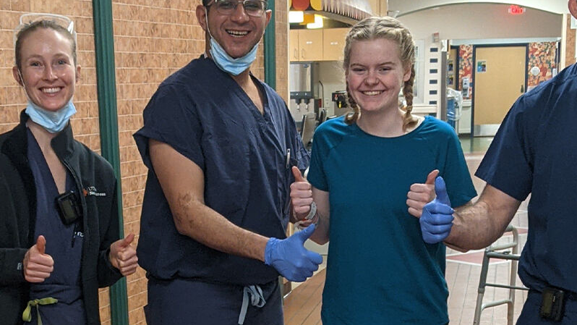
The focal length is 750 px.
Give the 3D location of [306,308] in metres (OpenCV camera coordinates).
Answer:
(0.14, 1.12, 5.75)

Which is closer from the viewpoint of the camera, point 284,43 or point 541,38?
point 284,43

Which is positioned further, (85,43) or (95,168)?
(85,43)

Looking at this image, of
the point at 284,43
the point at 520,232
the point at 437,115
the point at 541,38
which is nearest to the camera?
the point at 284,43

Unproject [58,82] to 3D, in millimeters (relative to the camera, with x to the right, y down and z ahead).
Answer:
(-641, -223, 2087)

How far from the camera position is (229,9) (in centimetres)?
217

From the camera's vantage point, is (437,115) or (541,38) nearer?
(437,115)

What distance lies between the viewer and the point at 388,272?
2.07 metres

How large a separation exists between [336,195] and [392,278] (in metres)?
0.28

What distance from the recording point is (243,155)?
2.10 meters

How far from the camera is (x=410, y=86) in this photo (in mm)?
2289

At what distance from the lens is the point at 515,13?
19520mm

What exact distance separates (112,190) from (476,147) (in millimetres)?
16355

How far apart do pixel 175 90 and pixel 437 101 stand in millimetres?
16154

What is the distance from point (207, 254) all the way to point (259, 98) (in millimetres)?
515

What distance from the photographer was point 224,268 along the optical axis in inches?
82.1

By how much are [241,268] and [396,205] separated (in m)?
0.46

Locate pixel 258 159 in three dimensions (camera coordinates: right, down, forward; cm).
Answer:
(-9, -1, 213)

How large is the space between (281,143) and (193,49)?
2.57 metres

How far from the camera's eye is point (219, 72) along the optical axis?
219cm

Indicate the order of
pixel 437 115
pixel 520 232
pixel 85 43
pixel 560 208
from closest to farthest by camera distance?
1. pixel 560 208
2. pixel 85 43
3. pixel 520 232
4. pixel 437 115

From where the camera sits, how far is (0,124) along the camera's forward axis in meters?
3.27

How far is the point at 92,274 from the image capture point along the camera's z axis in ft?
6.82
